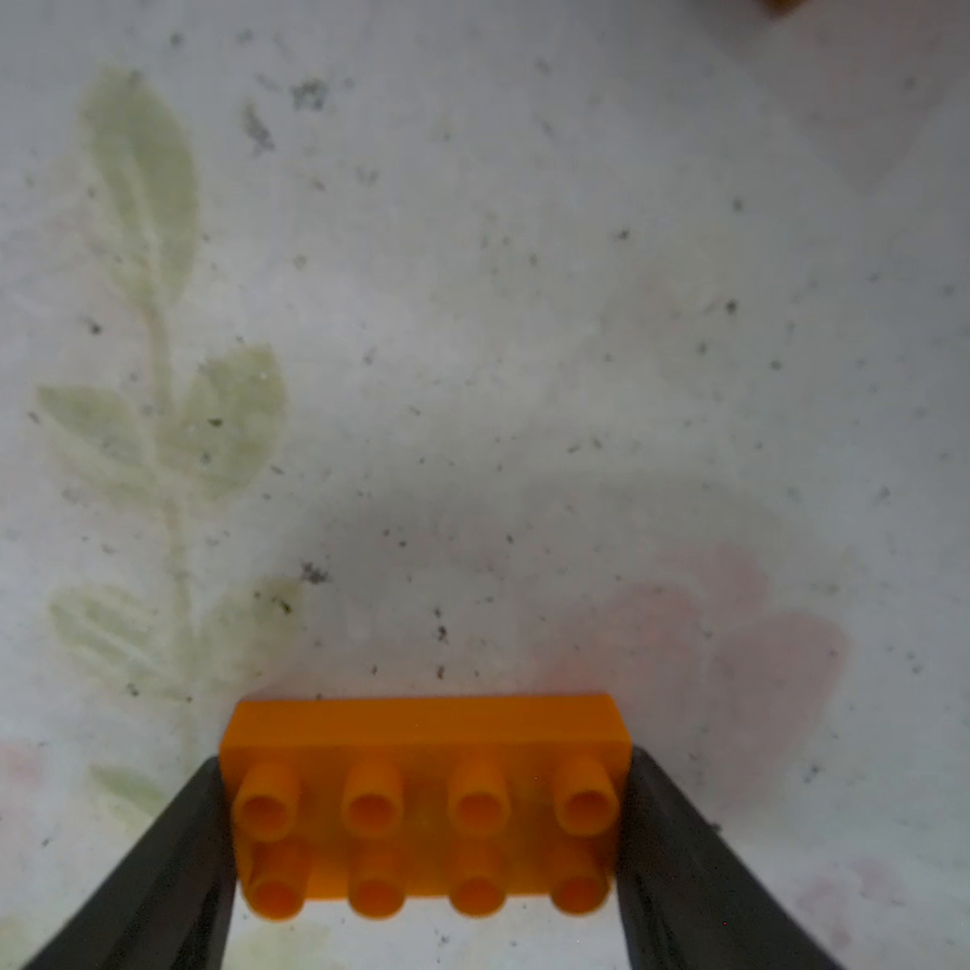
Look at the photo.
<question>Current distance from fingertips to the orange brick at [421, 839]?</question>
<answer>0.8 centimetres</answer>
